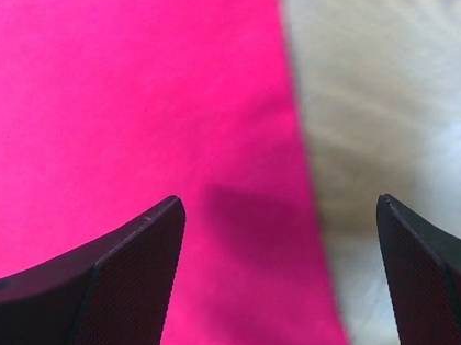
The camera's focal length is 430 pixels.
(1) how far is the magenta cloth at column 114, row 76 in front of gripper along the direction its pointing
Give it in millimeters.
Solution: 43
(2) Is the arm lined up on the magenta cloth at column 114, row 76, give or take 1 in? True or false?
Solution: false
